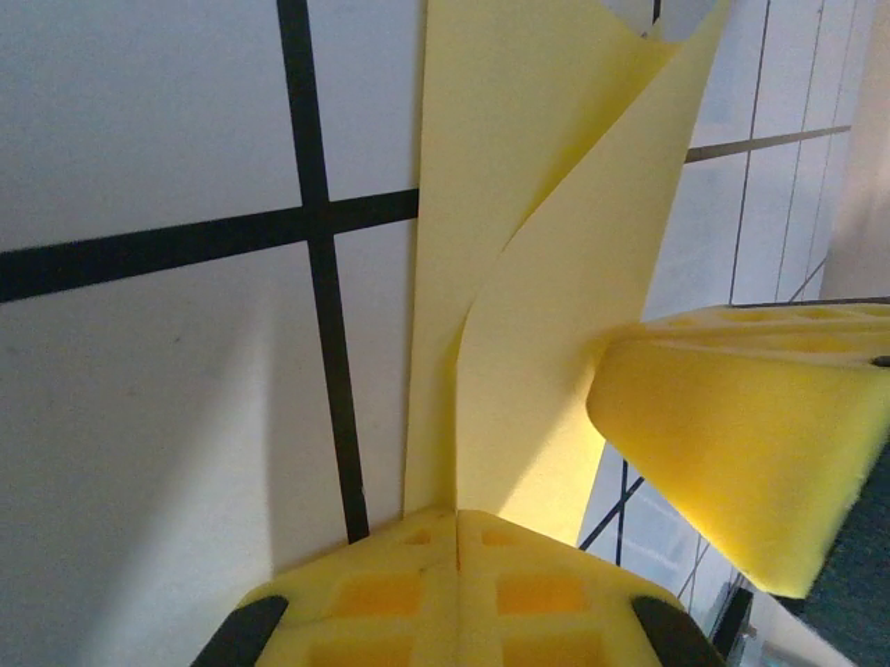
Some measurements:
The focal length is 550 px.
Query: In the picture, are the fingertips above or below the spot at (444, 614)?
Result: above
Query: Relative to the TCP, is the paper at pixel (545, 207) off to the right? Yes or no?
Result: yes
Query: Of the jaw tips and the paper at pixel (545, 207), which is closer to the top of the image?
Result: the paper at pixel (545, 207)
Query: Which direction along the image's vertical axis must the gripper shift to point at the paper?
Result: up
